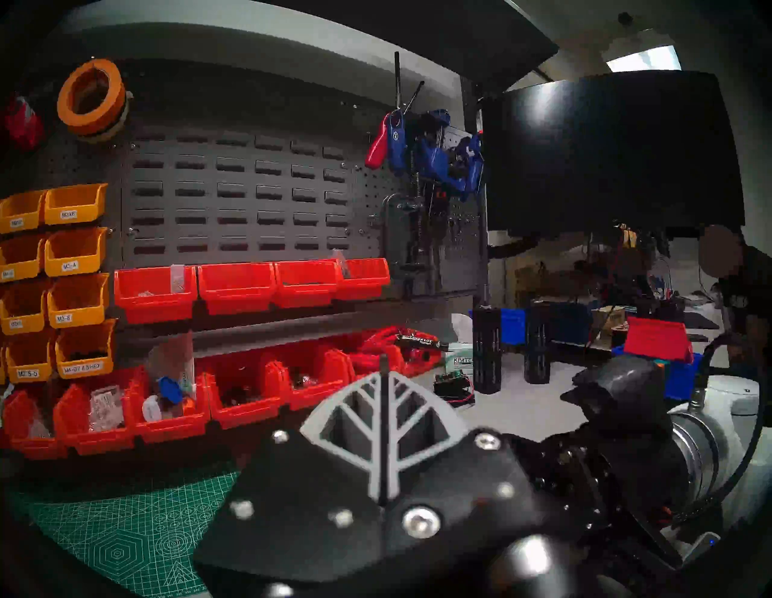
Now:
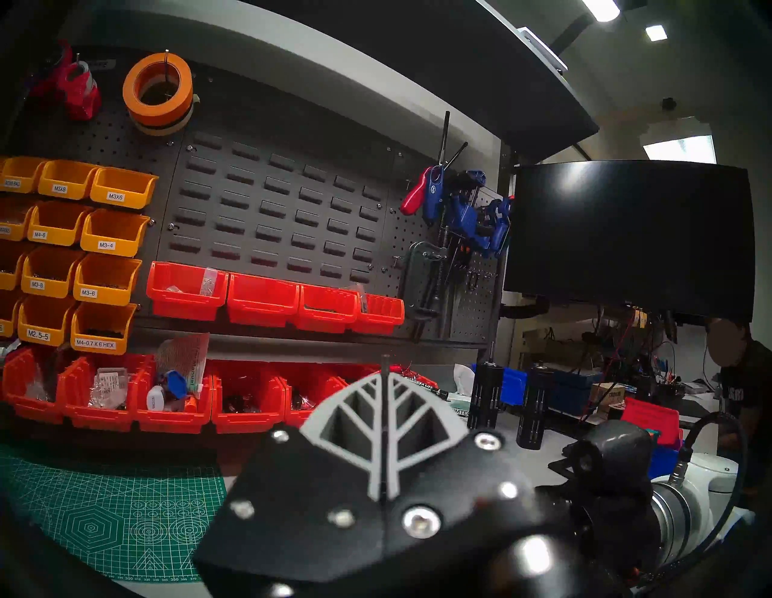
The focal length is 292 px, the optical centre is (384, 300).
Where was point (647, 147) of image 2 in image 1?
[610, 63]
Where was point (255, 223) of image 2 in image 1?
[215, 208]
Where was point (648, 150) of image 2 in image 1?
[611, 65]
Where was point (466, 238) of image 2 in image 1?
[440, 183]
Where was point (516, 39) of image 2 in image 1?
out of view
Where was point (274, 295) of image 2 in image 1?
[249, 278]
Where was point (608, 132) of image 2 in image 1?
[568, 52]
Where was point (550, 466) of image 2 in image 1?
[562, 397]
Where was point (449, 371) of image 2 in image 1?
[446, 323]
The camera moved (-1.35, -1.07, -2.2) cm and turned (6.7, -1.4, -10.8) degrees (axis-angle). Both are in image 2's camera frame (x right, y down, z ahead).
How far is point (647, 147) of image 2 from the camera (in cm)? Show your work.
In image 1: (610, 63)
Lens distortion: too large to triangulate
Depth by eye ≈ 88.1 cm
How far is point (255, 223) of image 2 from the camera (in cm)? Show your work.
In image 1: (215, 208)
Lens distortion: too large to triangulate
Depth by eye ≈ 56.3 cm
